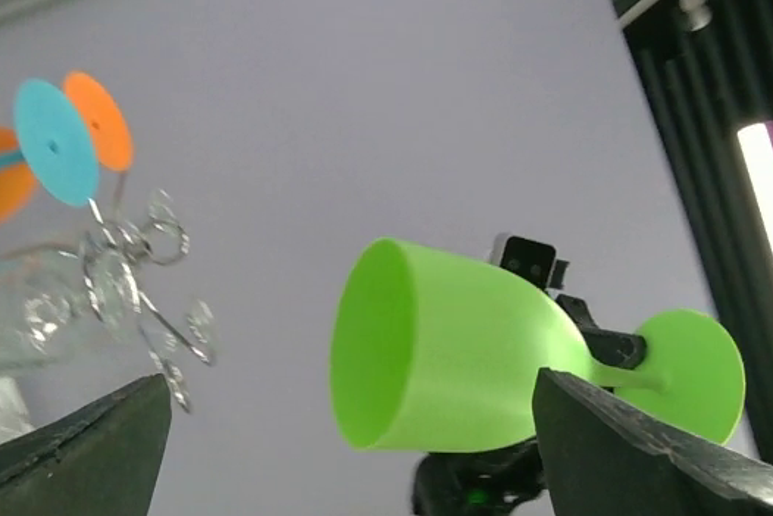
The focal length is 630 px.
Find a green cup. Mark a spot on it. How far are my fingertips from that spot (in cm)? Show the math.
Where the fingertips would meet: at (353, 380), depth ≈ 14.9 cm
Green cup: at (448, 331), depth ≈ 21.7 cm
Ahead = object depth − fingertip depth = 21.7 − 14.9 = 6.8 cm
Right of the fingertips ≈ 3.1 cm
Down from the fingertips ≈ -0.8 cm
Total distance = √(ahead² + right² + down²) = √(6.8² + 3.1² + (-0.8)²) = 7.5 cm
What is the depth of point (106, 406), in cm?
11.3
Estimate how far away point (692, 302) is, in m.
0.897
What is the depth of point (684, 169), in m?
2.956
